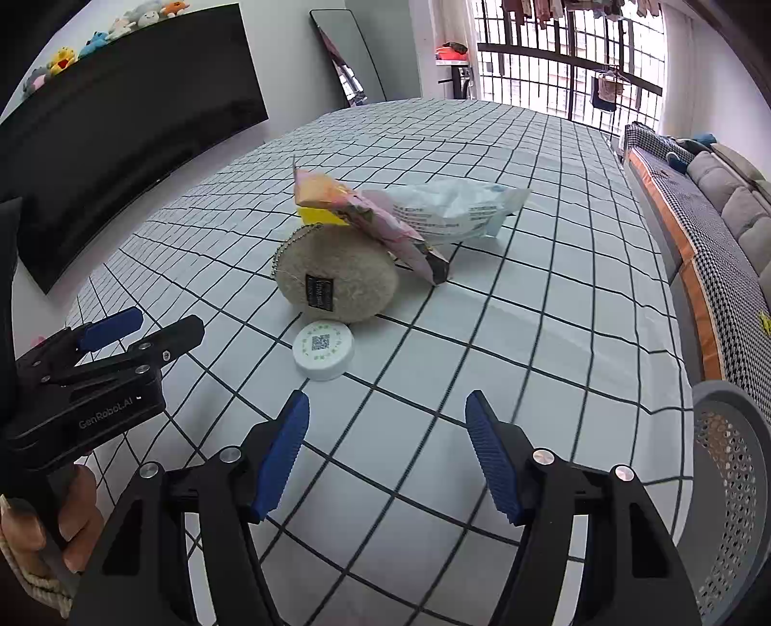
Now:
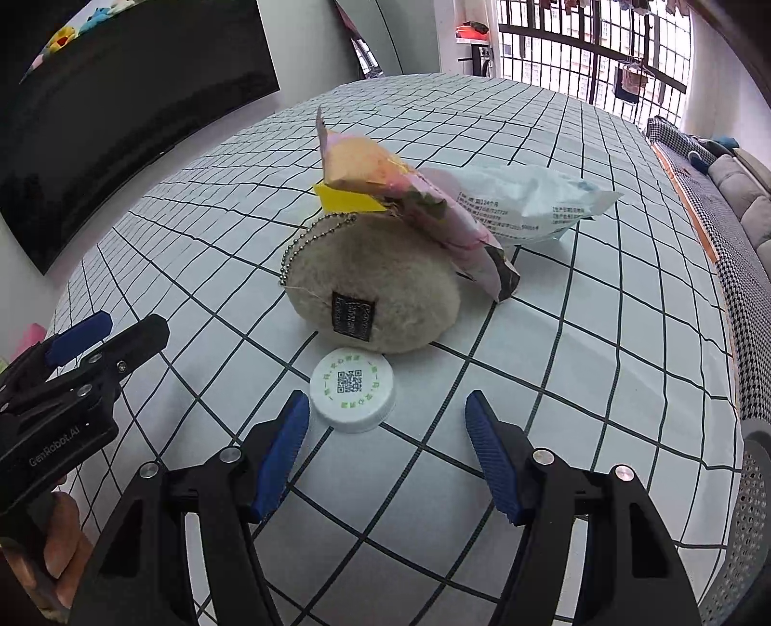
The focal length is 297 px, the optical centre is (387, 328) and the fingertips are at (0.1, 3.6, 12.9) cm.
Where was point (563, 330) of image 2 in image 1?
[489, 303]
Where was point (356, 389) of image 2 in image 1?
[325, 347]
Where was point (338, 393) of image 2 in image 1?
[312, 350]
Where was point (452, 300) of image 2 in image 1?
[390, 280]
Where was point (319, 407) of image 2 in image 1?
[297, 361]
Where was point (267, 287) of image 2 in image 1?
[262, 287]
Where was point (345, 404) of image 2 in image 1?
[317, 357]
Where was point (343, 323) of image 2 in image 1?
[314, 297]
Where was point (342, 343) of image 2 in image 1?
[316, 316]
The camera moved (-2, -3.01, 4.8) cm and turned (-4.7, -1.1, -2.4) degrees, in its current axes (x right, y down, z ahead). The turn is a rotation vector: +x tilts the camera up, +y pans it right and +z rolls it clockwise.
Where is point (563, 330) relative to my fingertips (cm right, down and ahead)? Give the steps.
In image 1: (489, 303)
Lens distortion: too large to triangulate
Depth by eye ≈ 13.8 cm
Right of the camera ≈ 9.3 cm
Down from the camera ≈ 0.1 cm
Offset = (right, down, depth) - fingertips = (9.3, 0.1, 13.8) - (0.1, 3.6, 12.9) = (9.2, -3.5, 0.9) cm
Between the fingers? no
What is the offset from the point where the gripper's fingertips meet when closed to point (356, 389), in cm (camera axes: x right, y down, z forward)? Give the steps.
In image 1: (325, 347)
Lens distortion: small
With the camera's turn undone = (325, 347) rotated by (4.7, 1.1, 2.4) degrees = (331, 320)
Shift in y = 320 - 389 = -69 px
Pixels from centre = 320 - 328 = -8 px
Depth = (focal length · move down - pixels from centre · move ahead) / shift = (297 · (-3.01) - (-8) · 4.8) / (-69) = (-893.97 - (-38.4)) / (-69) = -855.57 / (-69) = 12.4 cm
Right of the camera = (x - centre x) · depth / focal length = (356 - 387) · 12.4 / 297 = -1.3 cm
Down from the camera = (y - centre y) · depth / focal length = (389 - 328) · 12.4 / 297 = 2.5 cm
Offset = (right, down, depth) - fingertips = (-1.3, 2.5, 12.4) - (0.1, 3.6, 12.9) = (-1.4, -1.1, -0.5) cm
Between the fingers? maybe
